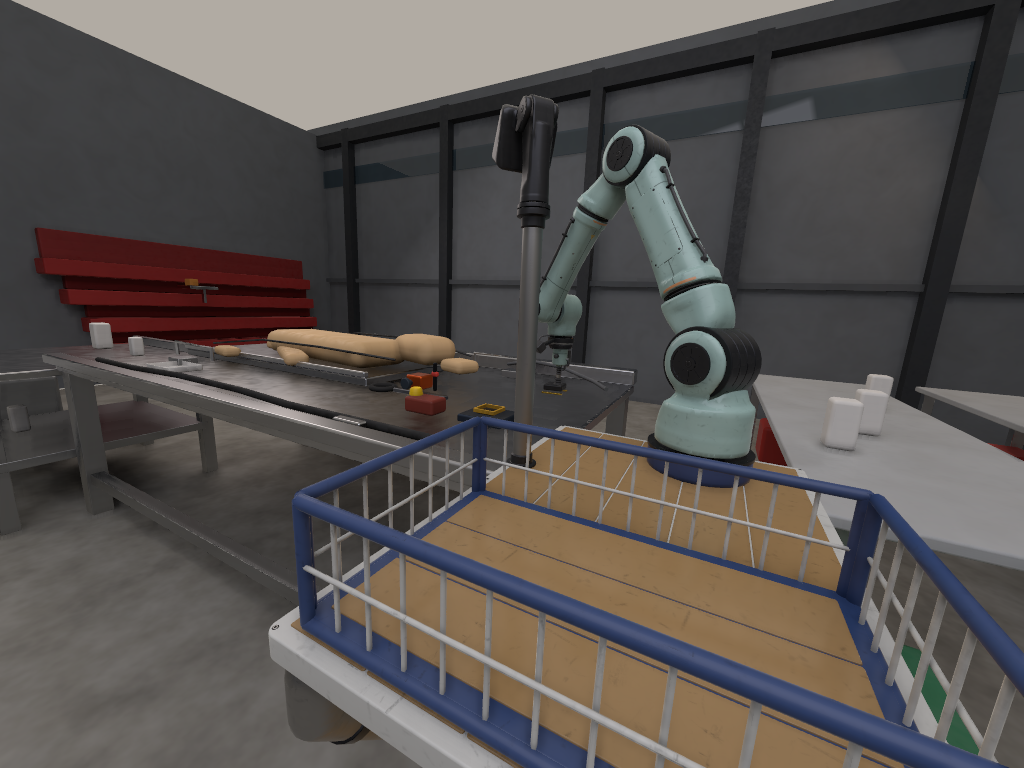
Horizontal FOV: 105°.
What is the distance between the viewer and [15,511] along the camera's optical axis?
2.009m

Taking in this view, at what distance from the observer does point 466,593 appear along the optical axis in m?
0.357

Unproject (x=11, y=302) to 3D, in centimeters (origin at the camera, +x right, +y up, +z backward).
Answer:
(-565.1, 92.0, -446.1)

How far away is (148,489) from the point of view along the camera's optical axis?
2506 millimetres

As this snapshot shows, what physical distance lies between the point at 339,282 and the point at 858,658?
8722 mm

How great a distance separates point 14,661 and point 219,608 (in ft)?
1.837

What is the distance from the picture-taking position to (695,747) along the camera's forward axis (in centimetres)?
23.8

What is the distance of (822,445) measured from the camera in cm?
146.4

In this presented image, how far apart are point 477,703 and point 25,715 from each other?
6.023 ft

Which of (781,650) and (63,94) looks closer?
(781,650)

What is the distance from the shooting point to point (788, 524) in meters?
0.523

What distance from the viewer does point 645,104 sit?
4.911m

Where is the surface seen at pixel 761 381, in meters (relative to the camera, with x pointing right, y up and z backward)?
(1.796, 0.018, -2.844)

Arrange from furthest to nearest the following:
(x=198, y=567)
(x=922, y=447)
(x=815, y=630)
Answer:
(x=198, y=567) → (x=922, y=447) → (x=815, y=630)

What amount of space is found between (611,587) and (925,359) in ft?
17.881

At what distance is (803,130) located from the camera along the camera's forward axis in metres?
4.254

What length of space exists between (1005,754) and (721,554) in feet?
5.506

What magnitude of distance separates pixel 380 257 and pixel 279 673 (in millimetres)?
7009

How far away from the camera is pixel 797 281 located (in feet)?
14.692

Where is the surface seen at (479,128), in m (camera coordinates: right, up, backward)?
(-0.492, 3.870, -5.986)

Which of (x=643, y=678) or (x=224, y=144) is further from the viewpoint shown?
(x=224, y=144)

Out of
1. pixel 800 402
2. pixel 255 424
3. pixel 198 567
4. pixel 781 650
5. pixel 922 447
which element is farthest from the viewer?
pixel 800 402

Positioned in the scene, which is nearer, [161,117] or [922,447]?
[922,447]
